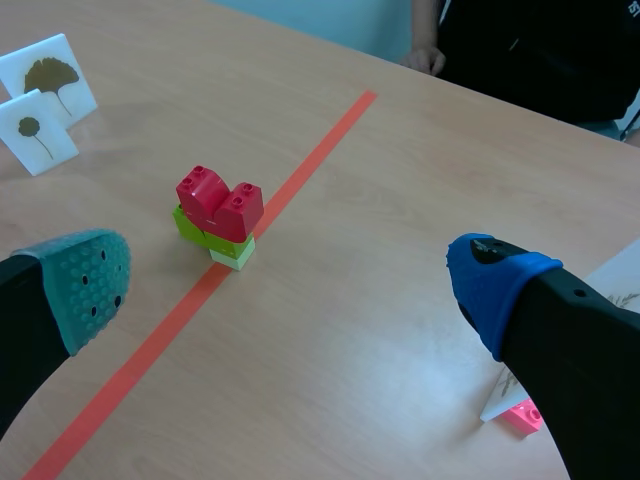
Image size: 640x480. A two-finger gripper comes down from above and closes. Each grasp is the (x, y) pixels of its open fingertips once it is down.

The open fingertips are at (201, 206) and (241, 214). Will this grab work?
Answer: No

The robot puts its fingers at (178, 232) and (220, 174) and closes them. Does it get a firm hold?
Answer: Yes

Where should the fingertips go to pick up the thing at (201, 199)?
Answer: [[176, 199], [268, 221]]

